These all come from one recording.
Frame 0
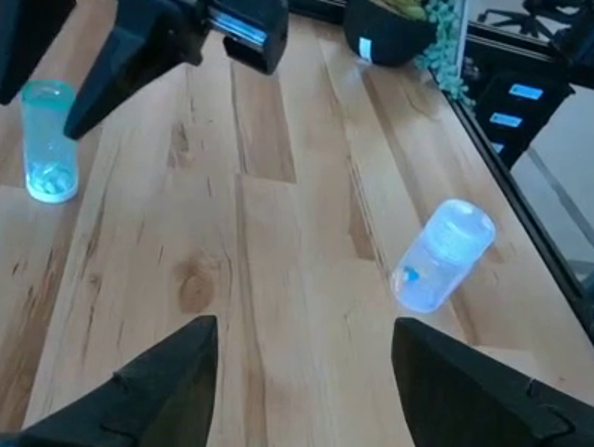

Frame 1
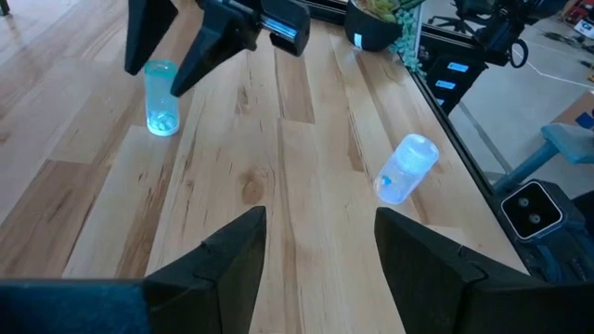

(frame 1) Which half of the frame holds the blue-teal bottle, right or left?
right
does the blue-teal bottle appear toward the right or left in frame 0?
right
